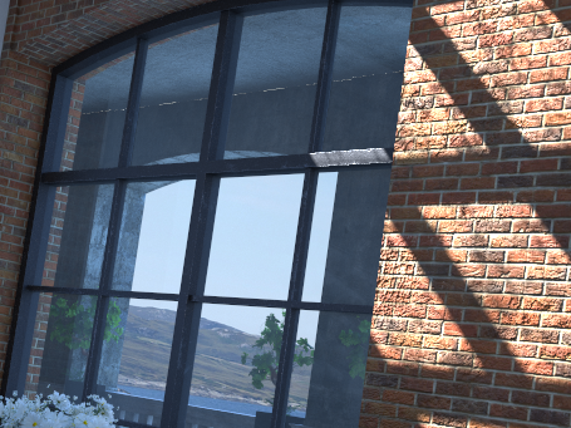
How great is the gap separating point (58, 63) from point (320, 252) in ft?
10.0

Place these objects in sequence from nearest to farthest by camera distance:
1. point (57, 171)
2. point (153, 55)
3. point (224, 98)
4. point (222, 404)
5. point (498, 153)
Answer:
1. point (498, 153)
2. point (222, 404)
3. point (224, 98)
4. point (153, 55)
5. point (57, 171)

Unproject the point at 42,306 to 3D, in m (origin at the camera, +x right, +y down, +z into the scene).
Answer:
(-1.76, 0.67, 7.91)

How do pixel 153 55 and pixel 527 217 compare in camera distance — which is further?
pixel 153 55

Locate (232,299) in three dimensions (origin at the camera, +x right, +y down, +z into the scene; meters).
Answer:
(-0.31, 0.51, 6.57)

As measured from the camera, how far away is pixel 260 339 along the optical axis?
6.41 m

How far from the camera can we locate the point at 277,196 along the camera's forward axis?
21.5ft

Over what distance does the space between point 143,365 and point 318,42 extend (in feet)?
7.53

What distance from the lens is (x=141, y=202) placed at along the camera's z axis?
24.3ft

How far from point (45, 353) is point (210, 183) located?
6.20ft

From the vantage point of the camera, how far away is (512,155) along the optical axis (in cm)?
499

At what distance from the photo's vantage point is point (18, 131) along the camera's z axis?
8062 millimetres

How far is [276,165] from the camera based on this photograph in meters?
6.53

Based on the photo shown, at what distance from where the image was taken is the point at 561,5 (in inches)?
197

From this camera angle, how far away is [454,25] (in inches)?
211

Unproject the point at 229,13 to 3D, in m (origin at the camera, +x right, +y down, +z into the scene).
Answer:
(-0.36, -1.27, 7.10)

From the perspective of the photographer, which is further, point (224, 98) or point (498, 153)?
point (224, 98)

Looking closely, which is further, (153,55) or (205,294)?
(153,55)

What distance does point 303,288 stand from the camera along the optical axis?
6.28 m

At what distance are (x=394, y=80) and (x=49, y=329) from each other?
126 inches

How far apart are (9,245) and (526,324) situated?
14.5 ft

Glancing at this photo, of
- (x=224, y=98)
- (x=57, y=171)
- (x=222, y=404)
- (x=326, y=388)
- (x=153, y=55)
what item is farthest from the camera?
(x=57, y=171)

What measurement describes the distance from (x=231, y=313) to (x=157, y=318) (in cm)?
66
